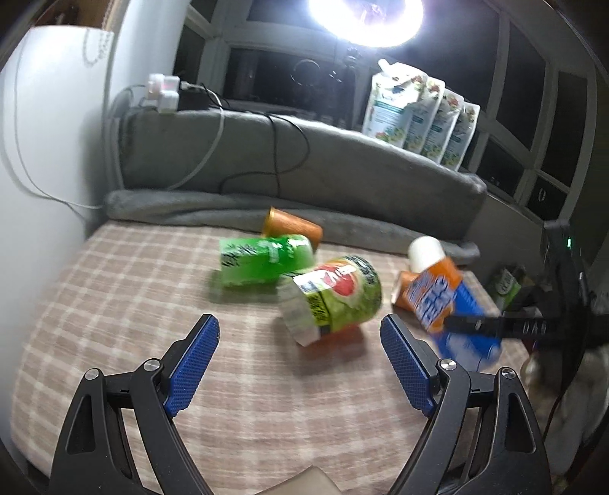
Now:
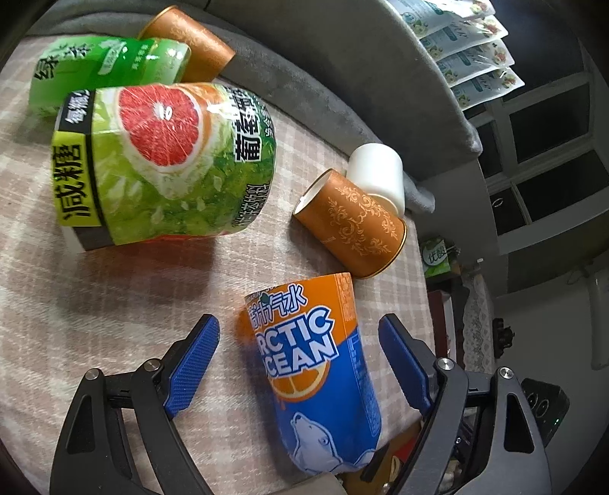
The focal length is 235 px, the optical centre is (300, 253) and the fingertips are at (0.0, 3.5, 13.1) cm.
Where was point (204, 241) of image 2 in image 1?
[356, 328]
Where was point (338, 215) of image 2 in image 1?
[416, 293]
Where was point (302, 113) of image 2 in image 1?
[368, 243]
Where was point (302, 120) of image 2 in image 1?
[369, 247]
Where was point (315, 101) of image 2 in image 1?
[372, 232]
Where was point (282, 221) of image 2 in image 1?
[388, 309]
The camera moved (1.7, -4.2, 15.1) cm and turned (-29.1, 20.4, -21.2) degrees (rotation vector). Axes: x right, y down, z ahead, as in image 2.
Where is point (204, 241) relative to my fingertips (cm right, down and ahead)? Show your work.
In image 1: (356, 328)
Lens distortion: too large to triangulate
Depth by eye ≈ 14.4 cm
Right of the camera ≈ -6.2 cm
Down from the camera ≈ -0.8 cm
From the fingertips = (right, down, depth) - fingertips = (-6.2, -0.8, 14.4) - (0.0, 3.5, 13.1) = (-6.2, -4.3, 1.3) cm
Would the fingertips close on that exact spot? no
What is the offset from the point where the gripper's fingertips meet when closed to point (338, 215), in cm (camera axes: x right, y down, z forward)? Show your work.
In image 1: (416, 293)
Lens distortion: too large to triangulate
Depth by eye ≈ 17.5 cm
Right of the camera = (x - centre x) * depth / focal length = (338 - 300) * 17.5 / 235 = 2.8 cm
Down from the camera = (y - centre y) * depth / focal length = (215 - 253) * 17.5 / 235 = -2.8 cm
From the fingertips = (right, down, depth) - fingertips = (2.8, -2.8, 17.5) - (0.0, 3.5, 13.1) = (2.8, -6.3, 4.4) cm
Would the fingertips close on that exact spot? no
